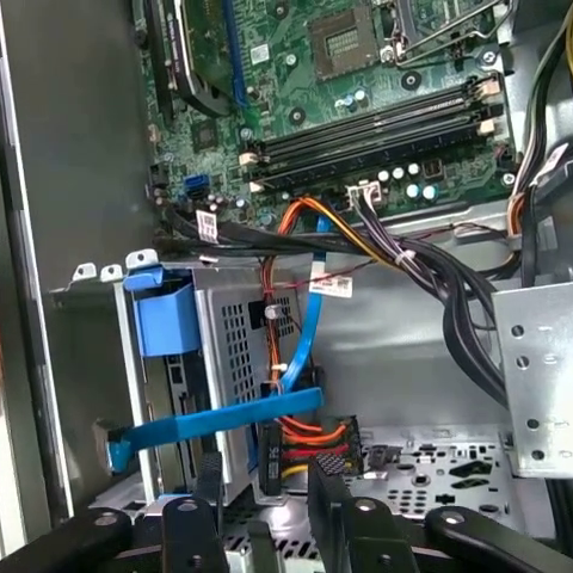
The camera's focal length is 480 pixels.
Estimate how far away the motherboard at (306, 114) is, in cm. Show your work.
Physical size ≈ 25.0 cm
Edges: (148, 114), (506, 114)
Apparent size = 506 - 148 = 358 px
Depth = focal length · physical size / apparent size = 480 · 25.0 / 358 = 33.5 cm
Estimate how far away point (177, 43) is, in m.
0.282
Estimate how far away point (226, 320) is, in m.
0.235
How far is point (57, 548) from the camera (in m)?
0.096
